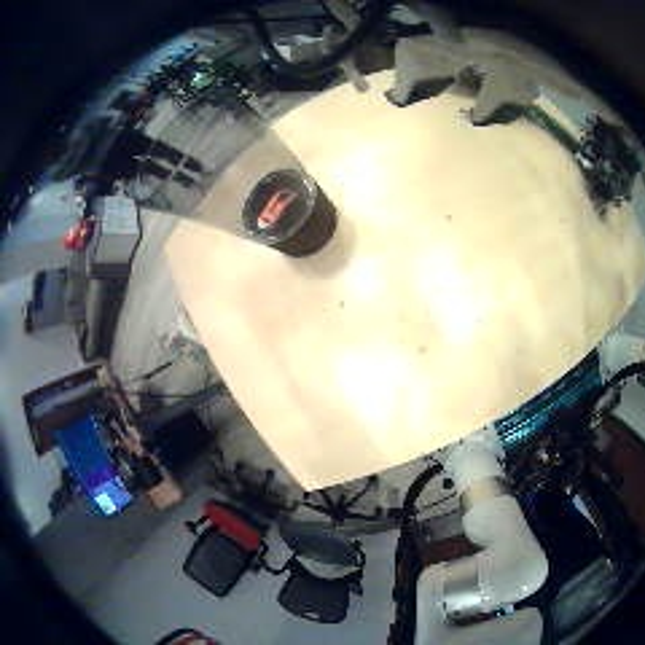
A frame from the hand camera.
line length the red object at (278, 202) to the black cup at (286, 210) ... 1.6 centimetres
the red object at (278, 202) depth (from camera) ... 16.6 centimetres
